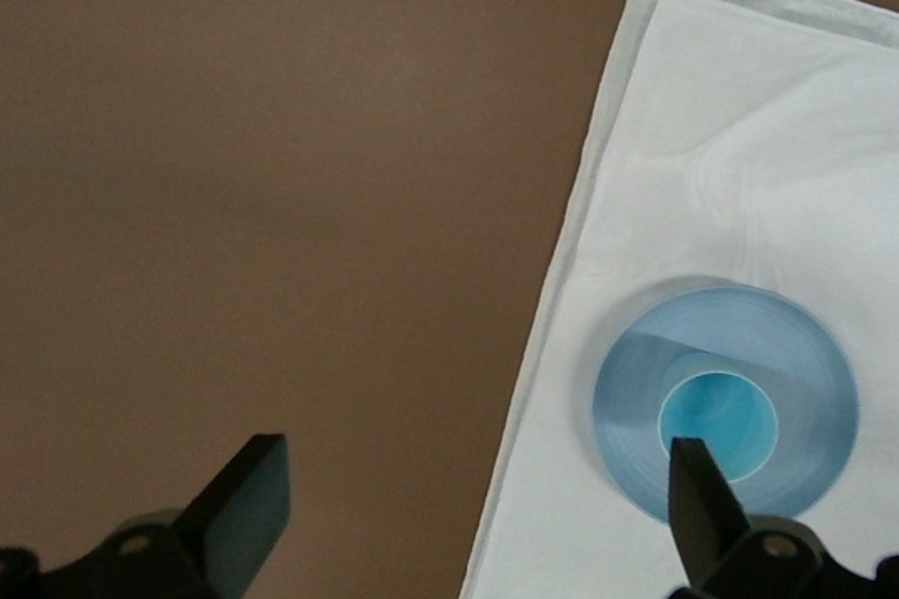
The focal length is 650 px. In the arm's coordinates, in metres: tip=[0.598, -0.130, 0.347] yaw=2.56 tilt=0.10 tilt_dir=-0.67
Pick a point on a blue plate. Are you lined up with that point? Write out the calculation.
Blue plate: pixel (816, 365)
Going straight down, the gripper lands at: (552, 273)
Offset right in the picture ≈ 0.200 m
Offset up in the picture ≈ -0.071 m
Picture right, in the arm's axes = (cos(yaw), sin(yaw)) = (cos(2.56), sin(2.56)) = (-0.836, 0.549)
Picture up, in the arm's axes = (-sin(yaw), cos(yaw)) = (-0.549, -0.836)
Move = offset right × picture right + offset up × picture up = 0.200 × (-0.836, 0.549) + (-0.071) × (-0.549, -0.836) = (-0.128, 0.169) m
New position = tip + move = (0.598, -0.130) + (-0.128, 0.169) = (0.470, 0.039) m
Distance to move = √((-0.128)² + 0.169²) = 0.212 m
Lined up (within 0.02 m)? 0.212 ≥ 0.02, so no
